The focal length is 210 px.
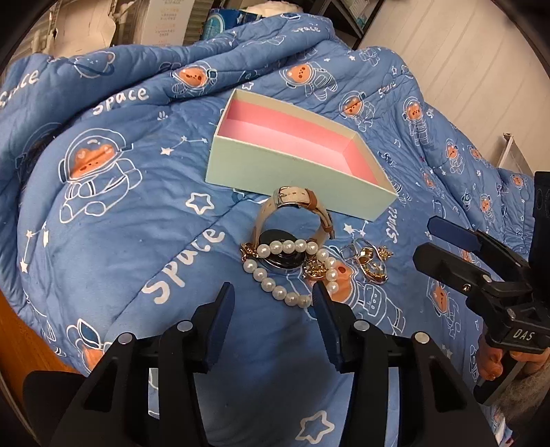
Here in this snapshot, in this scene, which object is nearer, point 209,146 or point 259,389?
point 259,389

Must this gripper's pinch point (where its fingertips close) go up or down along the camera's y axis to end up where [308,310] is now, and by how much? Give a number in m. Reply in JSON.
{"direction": "down", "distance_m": 0.021}

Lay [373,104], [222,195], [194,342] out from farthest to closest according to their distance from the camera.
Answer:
[373,104], [222,195], [194,342]

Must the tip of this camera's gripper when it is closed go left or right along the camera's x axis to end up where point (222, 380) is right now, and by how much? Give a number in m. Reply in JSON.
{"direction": "left", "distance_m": 0.029}

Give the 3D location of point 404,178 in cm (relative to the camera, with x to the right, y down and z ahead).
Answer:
(28.1, -11.5, 38.7)

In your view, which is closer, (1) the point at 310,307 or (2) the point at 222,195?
(1) the point at 310,307

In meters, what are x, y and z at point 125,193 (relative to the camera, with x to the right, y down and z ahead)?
(-0.116, -0.030, 0.132)

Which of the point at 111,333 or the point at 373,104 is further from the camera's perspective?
the point at 373,104

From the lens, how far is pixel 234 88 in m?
0.308

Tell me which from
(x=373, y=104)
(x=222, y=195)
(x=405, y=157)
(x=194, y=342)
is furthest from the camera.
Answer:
(x=405, y=157)

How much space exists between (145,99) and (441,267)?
32.7cm

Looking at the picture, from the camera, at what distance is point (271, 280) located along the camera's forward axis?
14.1 centimetres

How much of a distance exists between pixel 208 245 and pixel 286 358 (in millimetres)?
93

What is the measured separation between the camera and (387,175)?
0.354m

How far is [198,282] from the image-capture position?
12.4cm

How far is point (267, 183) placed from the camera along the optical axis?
187 millimetres

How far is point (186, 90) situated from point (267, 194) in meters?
0.209

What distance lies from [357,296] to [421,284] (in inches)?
4.92

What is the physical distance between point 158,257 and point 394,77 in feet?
1.914

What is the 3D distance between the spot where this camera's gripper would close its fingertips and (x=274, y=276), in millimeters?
20

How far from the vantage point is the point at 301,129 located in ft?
0.950

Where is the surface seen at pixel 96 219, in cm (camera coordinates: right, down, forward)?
(-12.7, -0.8, 11.0)

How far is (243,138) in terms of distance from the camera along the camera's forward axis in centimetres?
24.8

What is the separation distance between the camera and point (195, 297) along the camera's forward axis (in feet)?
0.383

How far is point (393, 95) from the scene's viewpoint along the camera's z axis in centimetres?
38.1

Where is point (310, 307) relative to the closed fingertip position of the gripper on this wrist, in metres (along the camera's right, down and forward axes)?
(0.026, 0.020, 0.013)

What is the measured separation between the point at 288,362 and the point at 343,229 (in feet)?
0.474
